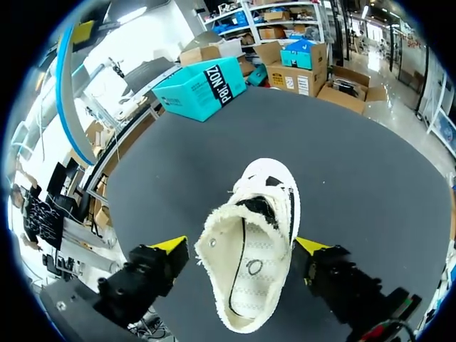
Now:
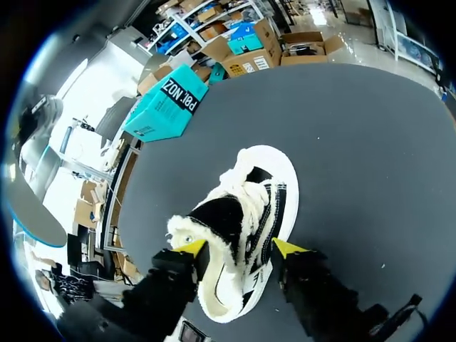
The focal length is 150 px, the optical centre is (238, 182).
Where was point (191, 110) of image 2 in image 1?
[222, 102]
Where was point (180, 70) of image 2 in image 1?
[228, 61]
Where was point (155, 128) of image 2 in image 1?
[183, 104]
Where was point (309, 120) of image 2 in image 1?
[323, 160]
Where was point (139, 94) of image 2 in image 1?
[178, 61]
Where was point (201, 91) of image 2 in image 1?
[239, 89]
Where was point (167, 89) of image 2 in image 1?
[209, 74]
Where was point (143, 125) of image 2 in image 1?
[173, 96]
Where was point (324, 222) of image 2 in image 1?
hidden
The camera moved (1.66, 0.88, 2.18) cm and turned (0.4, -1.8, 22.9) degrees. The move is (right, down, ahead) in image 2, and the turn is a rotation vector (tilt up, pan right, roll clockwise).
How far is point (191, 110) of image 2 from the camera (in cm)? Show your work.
In image 1: (222, 102)
Lens distortion: too large to triangulate
Estimated depth ~ 43.1 cm
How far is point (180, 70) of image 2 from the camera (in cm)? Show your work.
In image 1: (228, 61)
Lens distortion: too large to triangulate
Estimated depth ~ 35.2 cm
